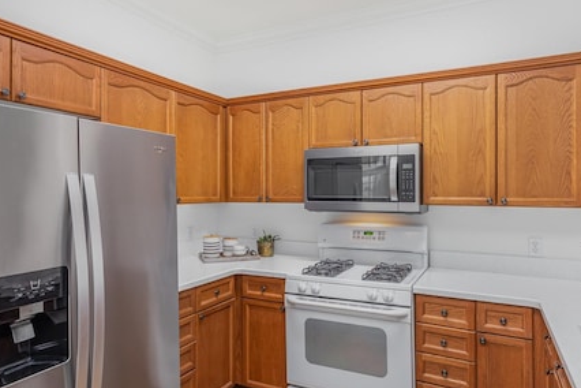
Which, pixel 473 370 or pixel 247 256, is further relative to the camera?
pixel 247 256

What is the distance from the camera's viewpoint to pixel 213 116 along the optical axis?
10.5ft

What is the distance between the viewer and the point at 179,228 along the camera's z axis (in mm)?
3231

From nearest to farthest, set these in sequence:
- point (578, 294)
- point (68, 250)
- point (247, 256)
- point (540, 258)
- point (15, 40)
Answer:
point (68, 250) → point (15, 40) → point (578, 294) → point (540, 258) → point (247, 256)

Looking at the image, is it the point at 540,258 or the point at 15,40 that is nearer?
the point at 15,40

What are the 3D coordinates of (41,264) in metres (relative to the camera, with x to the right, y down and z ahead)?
(-0.83, 0.23, 1.35)

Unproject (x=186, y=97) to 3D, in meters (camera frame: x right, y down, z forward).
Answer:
(-0.73, -0.67, 2.91)

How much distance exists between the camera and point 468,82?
8.43ft

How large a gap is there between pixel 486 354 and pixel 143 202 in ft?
6.15

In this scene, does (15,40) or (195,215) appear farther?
(195,215)

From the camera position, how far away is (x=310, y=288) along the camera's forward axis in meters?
2.54

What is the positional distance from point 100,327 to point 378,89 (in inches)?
85.6

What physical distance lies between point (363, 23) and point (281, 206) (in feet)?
5.00

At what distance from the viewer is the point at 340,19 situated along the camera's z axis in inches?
127

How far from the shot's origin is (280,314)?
273cm

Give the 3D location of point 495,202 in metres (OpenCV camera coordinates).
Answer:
(1.20, 0.05, 2.50)

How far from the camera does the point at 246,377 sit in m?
2.83

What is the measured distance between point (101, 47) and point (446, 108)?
2.22 m

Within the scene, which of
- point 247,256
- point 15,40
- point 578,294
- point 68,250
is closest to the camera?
point 68,250

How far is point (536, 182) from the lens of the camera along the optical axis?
2.41 m

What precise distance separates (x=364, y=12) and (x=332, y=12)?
0.80ft

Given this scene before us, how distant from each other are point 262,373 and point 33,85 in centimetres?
216

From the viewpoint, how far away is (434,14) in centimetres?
296
